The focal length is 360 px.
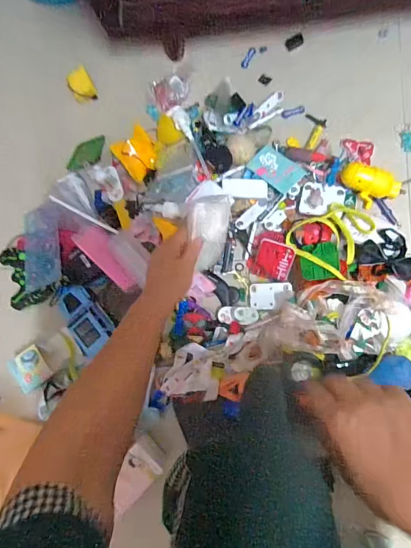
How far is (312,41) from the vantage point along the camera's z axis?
67.7 centimetres

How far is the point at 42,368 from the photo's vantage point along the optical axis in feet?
2.173

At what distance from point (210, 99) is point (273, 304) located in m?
0.415

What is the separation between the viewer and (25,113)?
0.872 meters

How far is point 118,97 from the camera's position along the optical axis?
3.298 ft

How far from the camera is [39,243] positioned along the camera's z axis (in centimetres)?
70.4

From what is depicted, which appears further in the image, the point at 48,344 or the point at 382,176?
the point at 48,344

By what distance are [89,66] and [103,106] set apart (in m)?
0.102

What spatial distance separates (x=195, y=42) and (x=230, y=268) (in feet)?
1.442

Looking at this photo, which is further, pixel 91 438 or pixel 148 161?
pixel 148 161

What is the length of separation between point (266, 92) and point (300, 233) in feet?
0.968

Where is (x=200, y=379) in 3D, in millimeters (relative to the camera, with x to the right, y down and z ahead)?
(-9, 173, 591)

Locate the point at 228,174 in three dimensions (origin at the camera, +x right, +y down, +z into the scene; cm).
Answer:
(4.3, -18.1, 65.2)

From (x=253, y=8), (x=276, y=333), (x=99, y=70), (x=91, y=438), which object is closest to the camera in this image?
(x=91, y=438)

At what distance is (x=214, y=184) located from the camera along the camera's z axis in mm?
648

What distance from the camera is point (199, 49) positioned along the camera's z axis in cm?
68.2

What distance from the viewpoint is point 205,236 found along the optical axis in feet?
1.701

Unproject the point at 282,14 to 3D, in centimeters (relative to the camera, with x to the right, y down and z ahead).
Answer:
(14.3, -48.1, 65.5)

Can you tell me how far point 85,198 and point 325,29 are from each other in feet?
1.838

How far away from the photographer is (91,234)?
0.627 m

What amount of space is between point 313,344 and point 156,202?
1.219ft

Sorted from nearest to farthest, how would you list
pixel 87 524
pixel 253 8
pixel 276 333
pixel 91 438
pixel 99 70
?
pixel 87 524 < pixel 91 438 < pixel 276 333 < pixel 253 8 < pixel 99 70
